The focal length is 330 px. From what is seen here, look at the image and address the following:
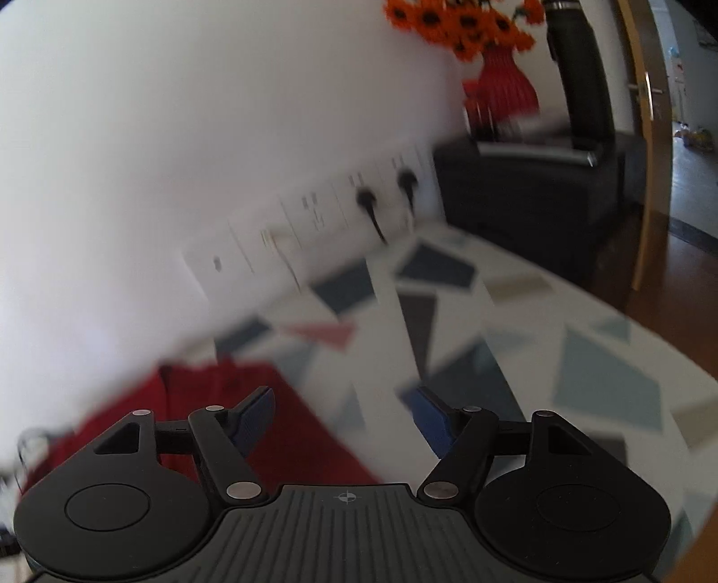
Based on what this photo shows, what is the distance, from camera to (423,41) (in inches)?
15.69

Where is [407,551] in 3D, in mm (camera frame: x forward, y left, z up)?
(40, -9, -36)

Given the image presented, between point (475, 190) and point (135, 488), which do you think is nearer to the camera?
point (135, 488)

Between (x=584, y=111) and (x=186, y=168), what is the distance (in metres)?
0.555

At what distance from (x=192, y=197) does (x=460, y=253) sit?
0.395 metres

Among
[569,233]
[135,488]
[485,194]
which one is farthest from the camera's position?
[485,194]

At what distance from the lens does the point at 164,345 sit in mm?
488

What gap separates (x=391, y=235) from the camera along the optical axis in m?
0.553

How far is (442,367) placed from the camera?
0.328m

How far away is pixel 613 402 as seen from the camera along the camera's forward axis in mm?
217

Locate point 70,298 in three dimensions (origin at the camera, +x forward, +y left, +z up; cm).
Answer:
(38.8, 43.0, 1.8)

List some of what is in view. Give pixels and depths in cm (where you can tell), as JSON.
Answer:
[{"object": "sweater", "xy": [278, 422]}, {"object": "table", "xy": [584, 368], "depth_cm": 25.6}, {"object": "black box", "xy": [530, 197], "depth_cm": 33.3}]

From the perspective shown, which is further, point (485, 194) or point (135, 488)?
point (485, 194)

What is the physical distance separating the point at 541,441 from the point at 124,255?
51.4 centimetres

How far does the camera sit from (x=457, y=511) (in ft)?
0.156

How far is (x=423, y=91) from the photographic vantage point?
0.445 m

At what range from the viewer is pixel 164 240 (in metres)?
0.422

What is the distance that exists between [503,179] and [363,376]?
0.963ft
